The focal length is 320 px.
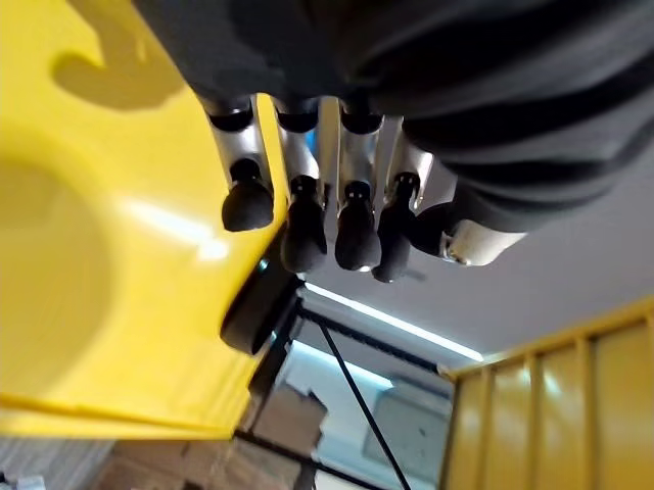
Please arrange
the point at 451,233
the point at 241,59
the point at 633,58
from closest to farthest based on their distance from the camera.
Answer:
the point at 633,58
the point at 241,59
the point at 451,233

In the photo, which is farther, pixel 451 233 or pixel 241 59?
pixel 451 233

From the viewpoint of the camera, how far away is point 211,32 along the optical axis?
0.204ft

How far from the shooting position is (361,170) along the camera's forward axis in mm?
128

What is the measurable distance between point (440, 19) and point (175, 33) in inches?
2.04

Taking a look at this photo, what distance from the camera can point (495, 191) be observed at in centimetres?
6.5

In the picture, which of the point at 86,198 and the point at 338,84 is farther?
the point at 86,198

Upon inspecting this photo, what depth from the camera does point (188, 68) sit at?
0.247ft

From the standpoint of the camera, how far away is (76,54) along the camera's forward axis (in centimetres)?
9.6

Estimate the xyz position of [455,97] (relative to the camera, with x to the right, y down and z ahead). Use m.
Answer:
(0.020, -0.027, 0.052)

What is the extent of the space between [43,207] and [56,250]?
0.02 meters

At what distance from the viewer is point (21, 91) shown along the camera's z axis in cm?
8.5

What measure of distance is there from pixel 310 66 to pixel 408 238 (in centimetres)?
7.3

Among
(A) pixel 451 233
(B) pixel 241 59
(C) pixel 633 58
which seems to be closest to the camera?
(C) pixel 633 58

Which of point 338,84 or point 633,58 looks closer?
point 633,58

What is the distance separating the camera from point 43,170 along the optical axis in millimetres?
104

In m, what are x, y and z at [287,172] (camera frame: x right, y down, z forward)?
(-0.020, -0.039, 0.135)

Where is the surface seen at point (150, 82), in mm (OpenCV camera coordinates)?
(-72, -72, 126)

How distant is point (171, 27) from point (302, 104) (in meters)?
0.04

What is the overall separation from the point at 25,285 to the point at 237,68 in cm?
11.5

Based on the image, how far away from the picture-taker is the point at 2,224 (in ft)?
0.32

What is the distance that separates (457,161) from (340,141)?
6.7 cm

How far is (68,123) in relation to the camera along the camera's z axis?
0.10 metres
